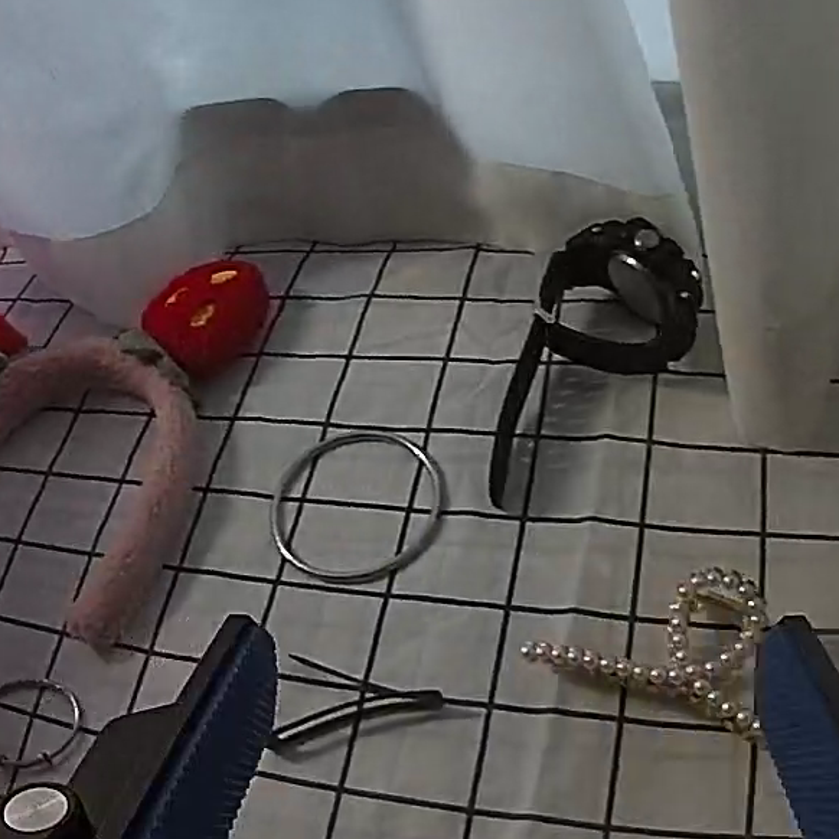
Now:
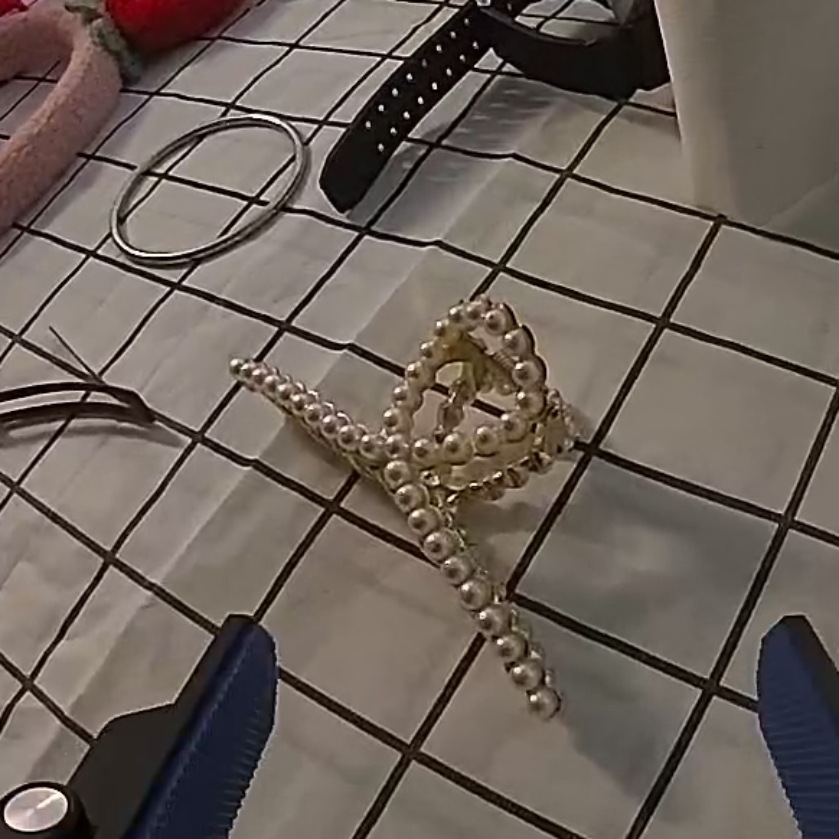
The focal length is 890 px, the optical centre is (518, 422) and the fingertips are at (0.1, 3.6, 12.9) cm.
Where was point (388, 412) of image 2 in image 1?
[677, 653]
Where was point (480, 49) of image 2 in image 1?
[542, 349]
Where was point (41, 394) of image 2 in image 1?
[327, 713]
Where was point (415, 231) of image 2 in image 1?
[566, 511]
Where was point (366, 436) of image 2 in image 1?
[665, 672]
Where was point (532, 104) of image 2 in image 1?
[593, 387]
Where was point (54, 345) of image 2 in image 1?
[301, 668]
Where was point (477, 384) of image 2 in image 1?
[718, 618]
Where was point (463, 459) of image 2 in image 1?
[733, 665]
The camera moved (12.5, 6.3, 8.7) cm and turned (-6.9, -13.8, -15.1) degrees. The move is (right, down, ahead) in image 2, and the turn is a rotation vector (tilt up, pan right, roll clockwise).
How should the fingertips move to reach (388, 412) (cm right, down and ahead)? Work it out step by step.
In image 1: (677, 653)
Lens distortion: small
With the camera's turn undone = (677, 653) rotated by (6.9, 13.8, 15.1) degrees = (846, 617)
Disparity in x = 846 - 388 = 458 px
Pixels from centre = 846 - 518 = 328 px
Depth = (focal length * move right - pixels from centre * move ahead) / disparity = (890 * 12.5 - 328 * 8.7) / 458 = (11125 - 2853.6) / 458 = 8271.4 / 458 = 18.1 cm
Right of the camera = (x - centre x) * depth / focal length = (388 - 518) * 18.1 / 890 = -2.6 cm
Down from the camera = (y - centre y) * depth / focal length = (412 - 422) * 18.1 / 890 = -0.2 cm
Offset = (right, down, depth) - fingertips = (-2.6, -0.2, 18.1) - (0.1, 3.6, 12.9) = (-2.7, -3.8, 5.2) cm
Between the fingers? no
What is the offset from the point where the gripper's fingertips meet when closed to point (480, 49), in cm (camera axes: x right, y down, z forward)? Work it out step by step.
In image 1: (542, 349)
Lens distortion: noticeable, but triangulation still works here
With the camera's turn undone = (542, 349) rotated by (6.9, 13.8, 15.1) degrees = (797, 274)
Disparity in x = 797 - 480 = 317 px
Pixels from centre = 797 - 518 = 279 px
Depth = (focal length * move right - pixels from centre * move ahead) / disparity = (890 * 12.5 - 279 * 8.7) / 317 = (11125 - 2427.3) / 317 = 8697.7 / 317 = 27.4 cm
Right of the camera: about -1.2 cm
Down from the camera: about -12.3 cm
Offset = (right, down, depth) - fingertips = (-1.2, -12.3, 27.4) - (0.1, 3.6, 12.9) = (-1.3, -15.9, 14.5) cm
Between the fingers? no
